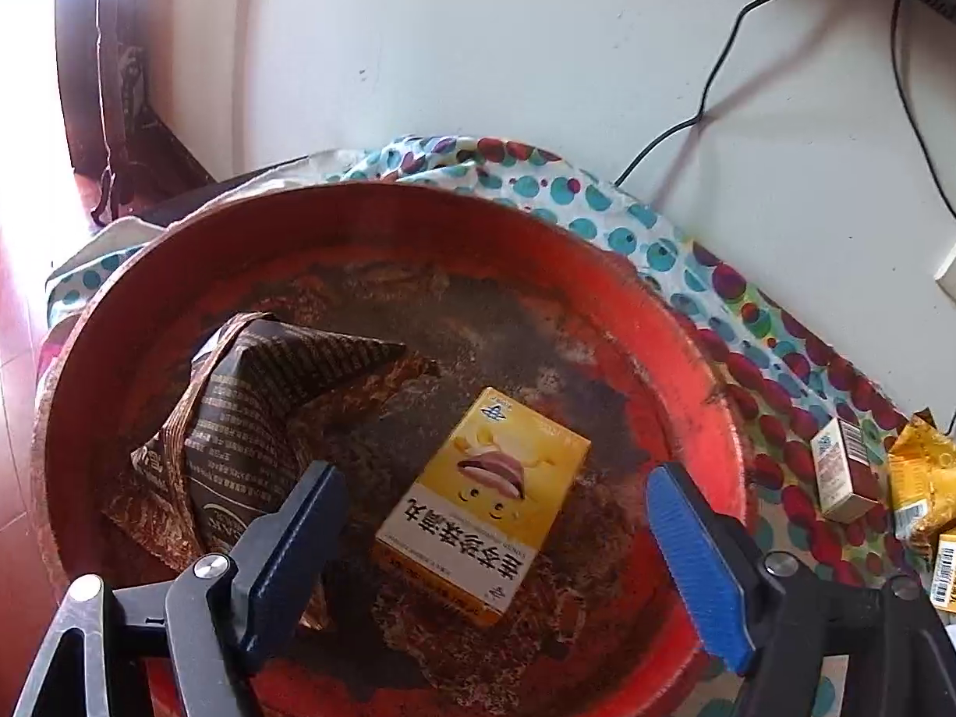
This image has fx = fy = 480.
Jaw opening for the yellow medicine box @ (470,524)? Side to side, the width of the yellow medicine box @ (470,524) is about 5.1 centimeters.
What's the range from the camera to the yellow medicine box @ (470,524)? From the lens, the yellow medicine box @ (470,524) is about 16.0 centimeters away.
